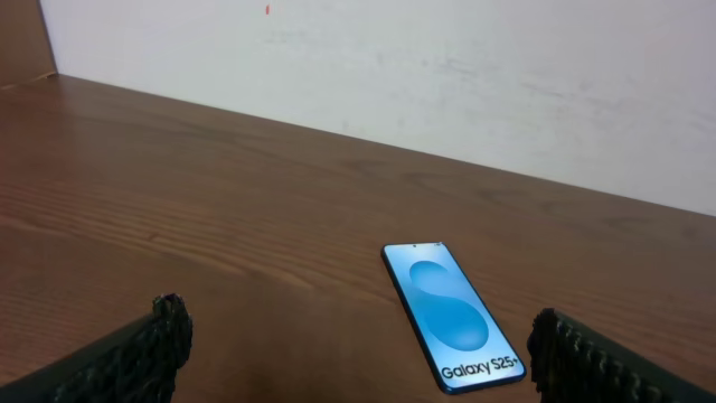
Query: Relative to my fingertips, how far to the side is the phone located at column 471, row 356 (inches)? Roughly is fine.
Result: Right by 3 in.
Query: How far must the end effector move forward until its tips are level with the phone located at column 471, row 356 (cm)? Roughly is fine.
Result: 13 cm.
